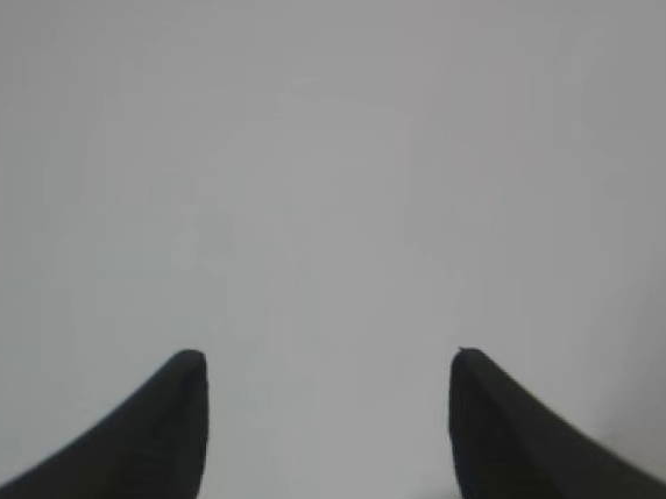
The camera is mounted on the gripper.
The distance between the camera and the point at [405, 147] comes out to 0.512 m.
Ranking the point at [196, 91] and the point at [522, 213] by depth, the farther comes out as the point at [522, 213].
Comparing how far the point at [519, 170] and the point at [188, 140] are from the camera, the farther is the point at [519, 170].
